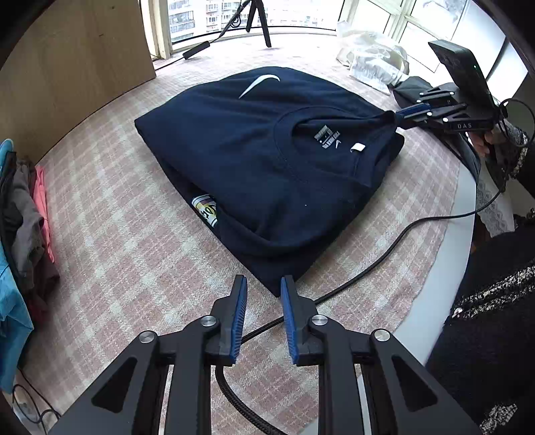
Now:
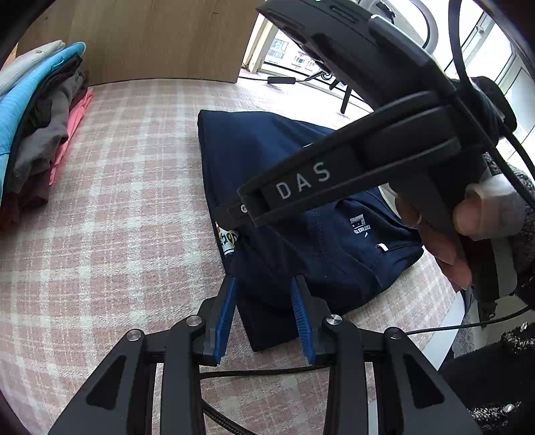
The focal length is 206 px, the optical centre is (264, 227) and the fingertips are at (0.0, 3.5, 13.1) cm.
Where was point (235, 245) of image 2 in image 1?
[217, 214]
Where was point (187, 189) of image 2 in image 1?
[158, 192]
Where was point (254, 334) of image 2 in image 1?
[268, 283]
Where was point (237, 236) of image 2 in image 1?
[214, 205]
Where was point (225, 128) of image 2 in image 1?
[162, 122]
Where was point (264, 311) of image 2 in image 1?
[266, 262]
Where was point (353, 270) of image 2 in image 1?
[333, 186]
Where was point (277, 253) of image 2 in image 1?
[253, 204]
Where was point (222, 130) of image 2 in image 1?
[160, 125]
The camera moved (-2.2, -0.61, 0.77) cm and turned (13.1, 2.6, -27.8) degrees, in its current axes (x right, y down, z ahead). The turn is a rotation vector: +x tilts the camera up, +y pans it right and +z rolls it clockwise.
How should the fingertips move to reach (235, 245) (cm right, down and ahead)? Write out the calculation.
Same point in image 1: (217, 214)
Lens distortion: small
Corrected for the turn = (217, 214) rotated by (-13.1, -2.6, 27.8) degrees = (208, 237)
Disparity in x = 208 - 235 = -27 px
Pixels from centre = 208 - 264 = -56 px
Depth = (focal length * move right - pixels from centre * move ahead) / disparity = (206 * (-2.2) - (-56) * 0.77) / (-27) = (-453.2 - (-43.12)) / (-27) = -410.08 / (-27) = 15.2 cm
Right of the camera = (x - centre x) * depth / focal length = (235 - 264) * 15.2 / 206 = -2.1 cm
Down from the camera = (y - centre y) * depth / focal length = (245 - 227) * 15.2 / 206 = 1.3 cm
Offset = (right, down, depth) - fingertips = (-2.1, 1.3, 15.2) - (0.0, 3.5, 13.1) = (-2.1, -2.2, 2.1) cm
Between the fingers? no
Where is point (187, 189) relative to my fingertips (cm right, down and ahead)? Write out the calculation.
Same point in image 1: (158, 192)
Lens distortion: too large to triangulate
Estimated depth: about 16.9 cm
Right of the camera: about -6.7 cm
Down from the camera: about -3.3 cm
Offset = (right, down, depth) - fingertips = (-6.7, -3.3, 16.9) - (0.0, 3.5, 13.1) = (-6.7, -6.8, 3.8) cm
Between the fingers? no
